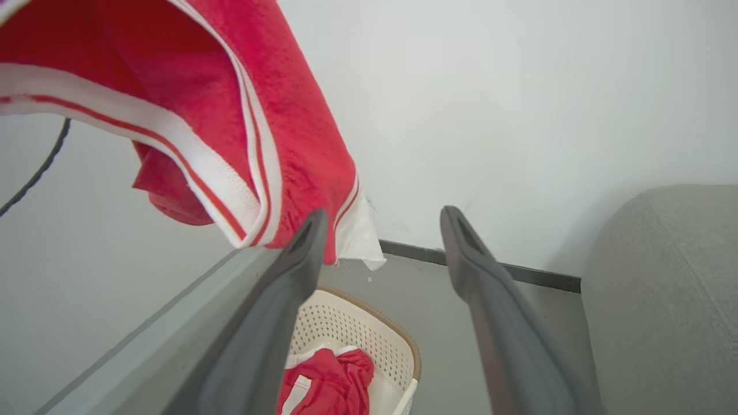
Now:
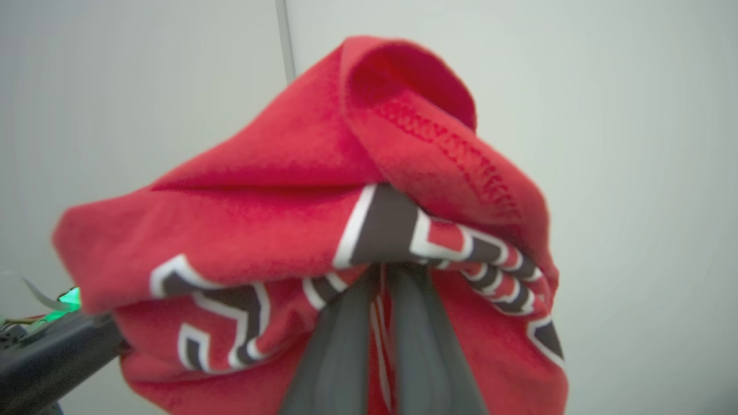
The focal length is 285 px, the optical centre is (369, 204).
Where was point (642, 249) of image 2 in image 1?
[557, 66]
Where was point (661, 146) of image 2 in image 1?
out of view
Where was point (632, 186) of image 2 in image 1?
out of view
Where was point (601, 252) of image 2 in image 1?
[521, 74]
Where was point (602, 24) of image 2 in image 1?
out of view
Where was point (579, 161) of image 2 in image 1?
out of view
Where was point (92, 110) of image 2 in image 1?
out of view
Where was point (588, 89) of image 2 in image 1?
out of view
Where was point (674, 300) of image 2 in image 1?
[576, 114]
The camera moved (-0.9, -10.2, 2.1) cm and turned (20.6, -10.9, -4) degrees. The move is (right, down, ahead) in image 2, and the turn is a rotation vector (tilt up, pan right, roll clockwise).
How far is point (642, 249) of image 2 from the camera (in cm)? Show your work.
Same point in image 1: (557, 66)
Lens distortion: too large to triangulate
Estimated depth ≈ 40.5 cm
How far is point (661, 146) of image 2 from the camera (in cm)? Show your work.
Same point in image 1: out of view, so can't triangulate
Estimated depth ≈ 36.9 cm
